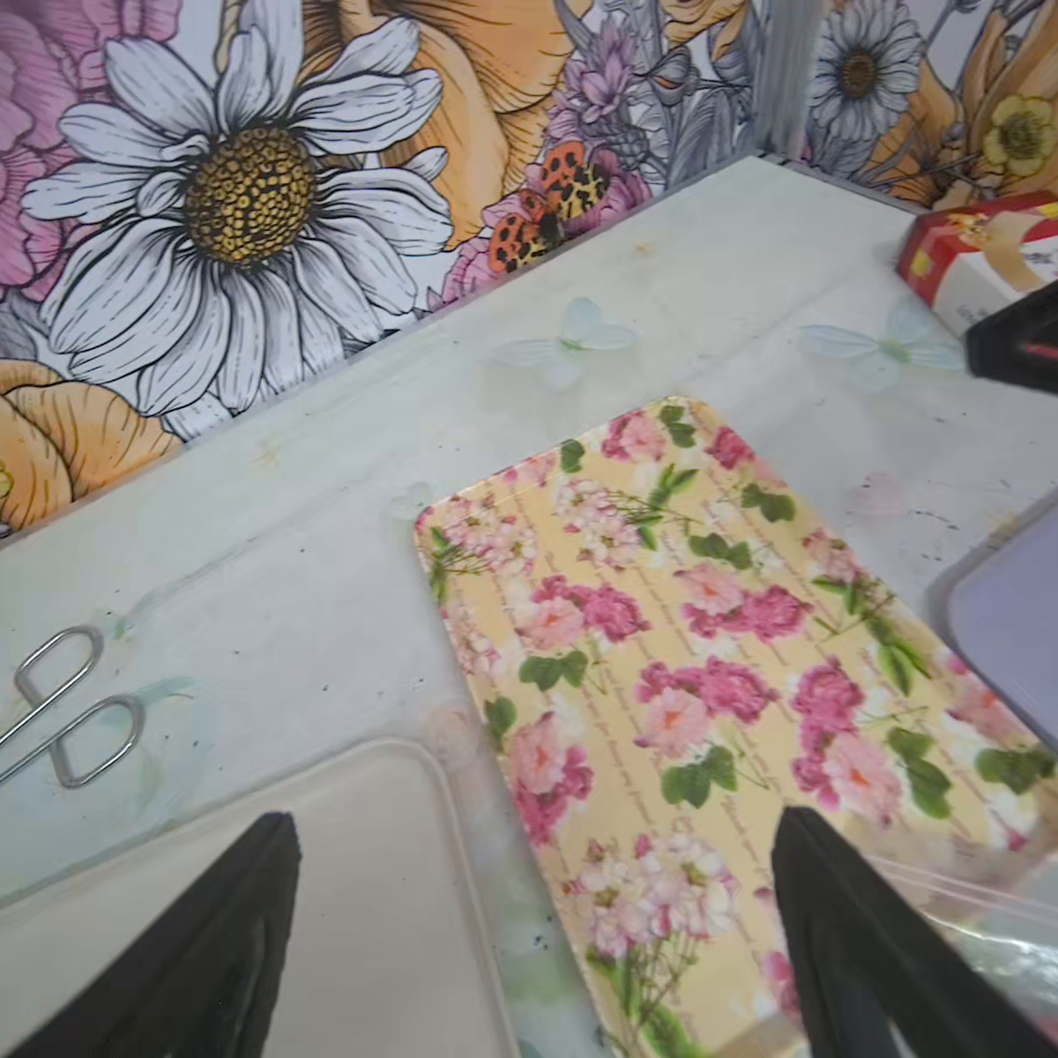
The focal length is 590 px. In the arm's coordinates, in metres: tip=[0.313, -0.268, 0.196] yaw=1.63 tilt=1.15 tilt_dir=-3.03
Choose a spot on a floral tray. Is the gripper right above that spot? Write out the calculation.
Floral tray: pixel (722, 643)
Where the gripper would land: (604, 953)
Offset right in the picture: about 0.072 m
Offset up in the picture: about 0.126 m
Picture right, in the arm's axes = (cos(yaw), sin(yaw)) = (cos(1.63), sin(1.63)) = (-0.059, 0.998)
Picture up, in the arm's axes = (-sin(yaw), cos(yaw)) = (-0.998, -0.059)
Move = offset right * picture right + offset up * picture up = 0.072 * (-0.059, 0.998) + 0.126 * (-0.998, -0.059) = (-0.130, 0.064) m
Target = tip + move = (0.313, -0.268) + (-0.130, 0.064) = (0.183, -0.204) m
Distance to move = sqrt((-0.130)^2 + 0.064^2) = 0.145 m
Lined up (within 0.02 m)? 0.145 >= 0.02, so no
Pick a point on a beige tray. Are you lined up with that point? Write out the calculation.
Beige tray: pixel (378, 882)
Where the gripper would land: (604, 953)
Offset right in the picture: about -0.100 m
Offset up in the picture: about 0.027 m
Picture right, in the arm's axes = (cos(yaw), sin(yaw)) = (cos(1.63), sin(1.63)) = (-0.059, 0.998)
Picture up, in the arm's axes = (-sin(yaw), cos(yaw)) = (-0.998, -0.059)
Move = offset right * picture right + offset up * picture up = -0.100 * (-0.059, 0.998) + 0.027 * (-0.998, -0.059) = (-0.021, -0.101) m
Target = tip + move = (0.313, -0.268) + (-0.021, -0.101) = (0.292, -0.369) m
Distance to move = sqrt((-0.021)^2 + (-0.101)^2) = 0.103 m
Lined up (within 0.02 m)? 0.103 >= 0.02, so no
